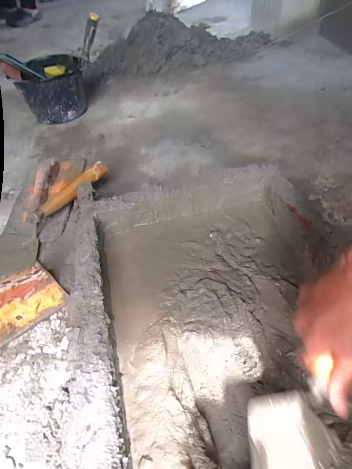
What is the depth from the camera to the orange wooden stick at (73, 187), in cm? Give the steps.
Edges: (40, 215), (104, 165)
True span across the view ~ 19.3 cm
Span in pixels = sqrt((104 - 40)**2 + (215 - 165)**2) = 81 px
Focal length ~ 310 px
Distance = focal length * true span / span in pixels = 310 * 19.3 / 81 = 73.9 cm
